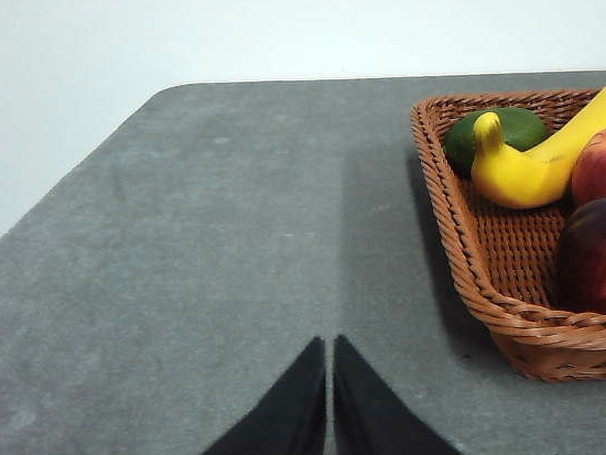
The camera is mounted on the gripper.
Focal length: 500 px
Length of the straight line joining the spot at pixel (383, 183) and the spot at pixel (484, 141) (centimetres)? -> about 14.1 centimetres
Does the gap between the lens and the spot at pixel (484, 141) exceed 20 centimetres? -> yes
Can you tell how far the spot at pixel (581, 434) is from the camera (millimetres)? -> about 223 millimetres
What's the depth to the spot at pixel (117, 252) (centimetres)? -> about 37.6 centimetres
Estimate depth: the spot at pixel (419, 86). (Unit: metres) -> about 0.673 metres
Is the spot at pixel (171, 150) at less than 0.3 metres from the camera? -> no
